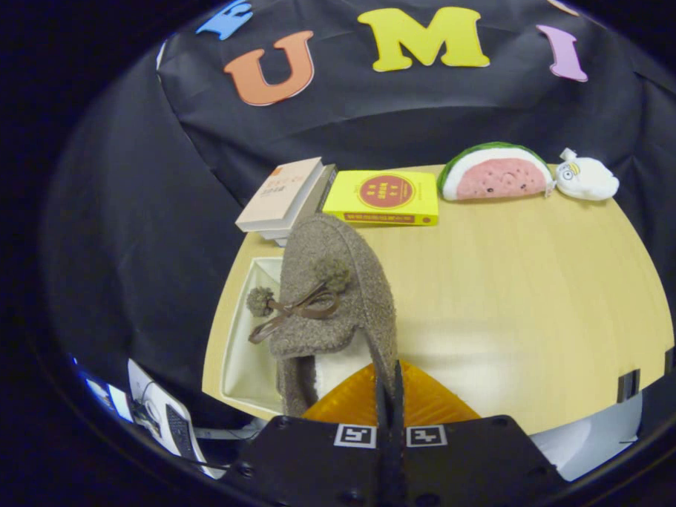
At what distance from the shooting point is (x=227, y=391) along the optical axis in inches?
11.06

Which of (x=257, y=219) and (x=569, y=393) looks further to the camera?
(x=257, y=219)

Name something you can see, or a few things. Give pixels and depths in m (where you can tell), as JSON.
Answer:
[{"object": "brown fuzzy shoe", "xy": [332, 297]}, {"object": "pale wooden table", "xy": [512, 297], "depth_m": 0.340}, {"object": "white storage box", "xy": [244, 348], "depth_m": 0.338}, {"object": "yellow book", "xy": [384, 197], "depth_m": 0.544}]

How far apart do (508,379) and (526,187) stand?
499 millimetres

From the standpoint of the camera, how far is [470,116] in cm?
56.4

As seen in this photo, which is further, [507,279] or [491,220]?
[491,220]

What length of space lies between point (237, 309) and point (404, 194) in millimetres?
453

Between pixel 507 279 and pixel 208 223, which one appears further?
pixel 208 223

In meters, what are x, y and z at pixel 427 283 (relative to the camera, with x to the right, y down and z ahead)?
(0.165, 0.066, 0.424)

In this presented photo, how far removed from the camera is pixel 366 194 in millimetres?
559

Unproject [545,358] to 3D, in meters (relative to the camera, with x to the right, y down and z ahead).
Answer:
(0.318, 0.204, 0.239)

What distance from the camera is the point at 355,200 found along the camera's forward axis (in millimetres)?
552

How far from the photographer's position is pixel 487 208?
0.500 m

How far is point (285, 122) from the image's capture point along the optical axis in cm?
72.8

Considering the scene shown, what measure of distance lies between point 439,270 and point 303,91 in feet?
2.531

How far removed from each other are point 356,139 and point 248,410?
36.23 inches

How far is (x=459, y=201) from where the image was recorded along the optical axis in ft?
1.787

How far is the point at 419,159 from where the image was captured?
75.3cm
